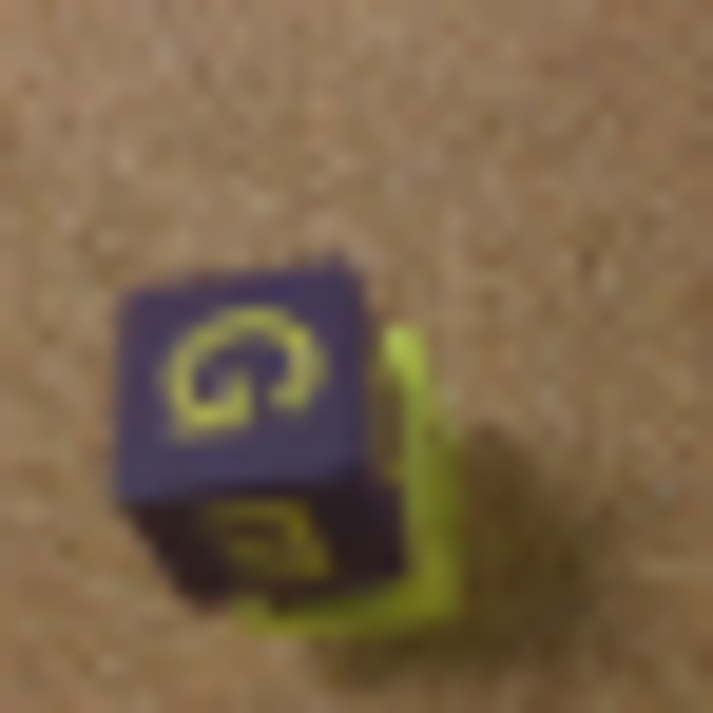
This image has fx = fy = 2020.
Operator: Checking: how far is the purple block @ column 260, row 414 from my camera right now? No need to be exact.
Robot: 27 centimetres
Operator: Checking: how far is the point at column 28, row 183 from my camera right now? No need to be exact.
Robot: 40 centimetres
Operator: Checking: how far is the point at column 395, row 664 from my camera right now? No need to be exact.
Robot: 32 centimetres
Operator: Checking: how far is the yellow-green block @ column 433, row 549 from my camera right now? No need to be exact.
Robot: 31 centimetres
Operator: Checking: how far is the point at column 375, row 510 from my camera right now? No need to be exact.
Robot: 28 centimetres
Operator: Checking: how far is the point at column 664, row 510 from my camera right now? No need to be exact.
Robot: 33 centimetres
